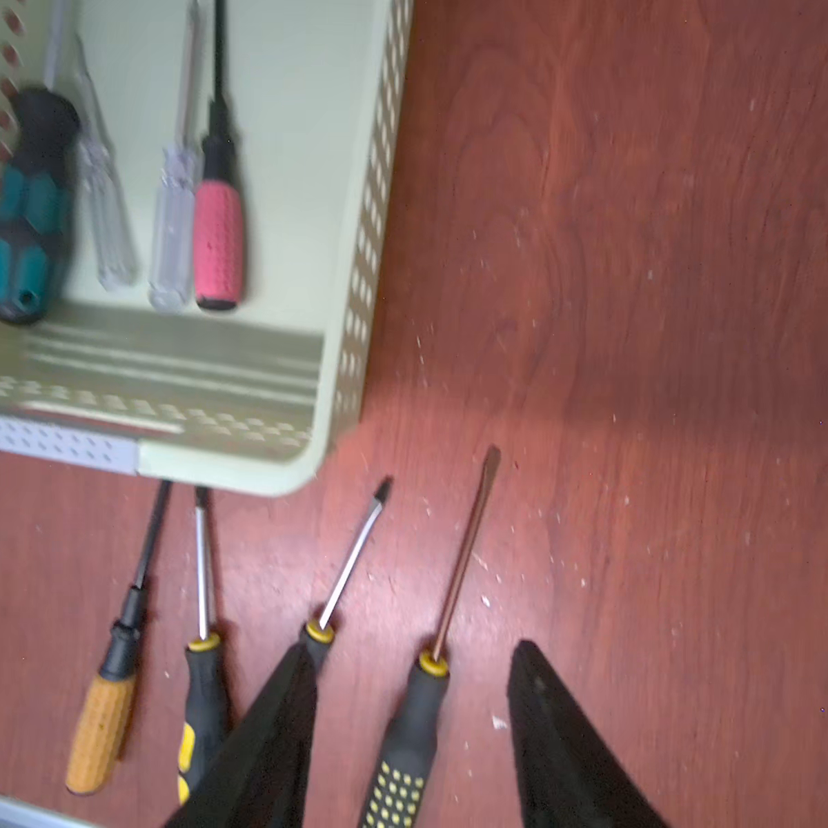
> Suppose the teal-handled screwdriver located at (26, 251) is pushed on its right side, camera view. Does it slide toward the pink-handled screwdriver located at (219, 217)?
no
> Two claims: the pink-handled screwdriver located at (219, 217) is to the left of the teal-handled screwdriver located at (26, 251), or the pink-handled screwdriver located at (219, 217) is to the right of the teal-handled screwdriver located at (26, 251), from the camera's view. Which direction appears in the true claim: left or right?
right
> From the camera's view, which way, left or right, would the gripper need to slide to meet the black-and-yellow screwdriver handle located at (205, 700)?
left
